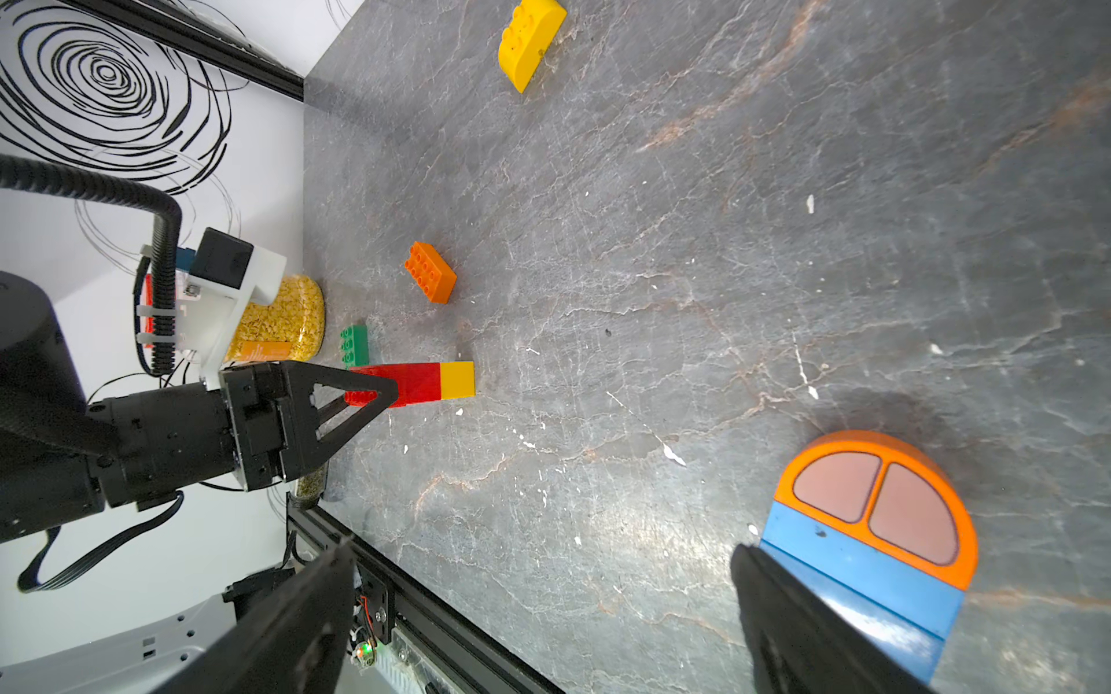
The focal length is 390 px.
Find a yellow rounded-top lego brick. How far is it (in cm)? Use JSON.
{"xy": [526, 22], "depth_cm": 30.6}
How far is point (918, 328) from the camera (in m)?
0.172
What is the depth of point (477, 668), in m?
0.366
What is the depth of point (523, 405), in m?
0.332
